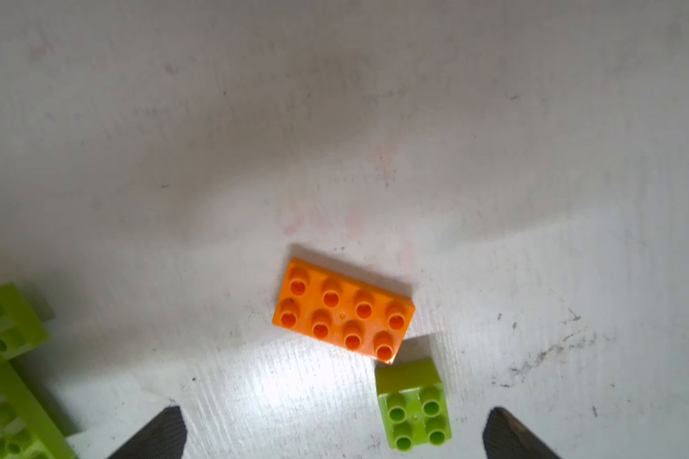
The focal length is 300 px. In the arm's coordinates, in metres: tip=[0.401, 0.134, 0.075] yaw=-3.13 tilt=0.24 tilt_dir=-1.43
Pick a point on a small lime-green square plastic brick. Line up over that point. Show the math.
Small lime-green square plastic brick: pixel (411, 396)
Going straight down, the gripper lands at: (335, 341)
Offset right in the picture ≈ 0.038 m
Offset up in the picture ≈ -0.023 m
Picture right, in the arm's axes = (cos(yaw), sin(yaw)) = (cos(-3.13), sin(-3.13)) = (-1.000, -0.012)
Picture up, in the arm's axes = (-sin(yaw), cos(yaw)) = (0.012, -1.000)
Move = offset right · picture right + offset up · picture up = 0.038 · (-1.000, -0.012) + (-0.023) · (0.012, -1.000) = (-0.038, 0.023) m
New position = tip + move = (0.401, 0.134) + (-0.038, 0.023) = (0.363, 0.157) m
Distance to move = √((-0.038)² + 0.023²) = 0.044 m
Lined up to begin with (within 0.02 m)? 0.044 ≥ 0.02, so no
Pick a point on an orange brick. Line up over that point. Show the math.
Orange brick: pixel (337, 310)
Going straight down, the gripper lands at: (335, 341)
Offset right in the picture ≈ 0.001 m
Offset up in the picture ≈ 0.016 m
Picture right, in the arm's axes = (cos(yaw), sin(yaw)) = (cos(-3.13), sin(-3.13)) = (-1.000, -0.012)
Picture up, in the arm's axes = (-sin(yaw), cos(yaw)) = (0.012, -1.000)
Move = offset right · picture right + offset up · picture up = 0.001 · (-1.000, -0.012) + 0.016 · (0.012, -1.000) = (-0.001, -0.016) m
New position = tip + move = (0.401, 0.134) + (-0.001, -0.016) = (0.400, 0.118) m
Distance to move = √((-0.001)² + (-0.016)²) = 0.016 m
Lined up to begin with (within 0.02 m)? 0.016 < 0.02, so yes
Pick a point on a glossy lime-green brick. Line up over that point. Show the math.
Glossy lime-green brick: pixel (25, 444)
Going straight down, the gripper lands at: (335, 341)
Offset right in the picture ≈ -0.169 m
Offset up in the picture ≈ -0.057 m
Picture right, in the arm's axes = (cos(yaw), sin(yaw)) = (cos(-3.13), sin(-3.13)) = (-1.000, -0.012)
Picture up, in the arm's axes = (-sin(yaw), cos(yaw)) = (0.012, -1.000)
Move = offset right · picture right + offset up · picture up = -0.169 · (-1.000, -0.012) + (-0.057) · (0.012, -1.000) = (0.168, 0.059) m
New position = tip + move = (0.401, 0.134) + (0.168, 0.059) = (0.569, 0.193) m
Distance to move = √(0.168² + 0.059²) = 0.178 m
Lined up to begin with (within 0.02 m)? 0.178 ≥ 0.02, so no
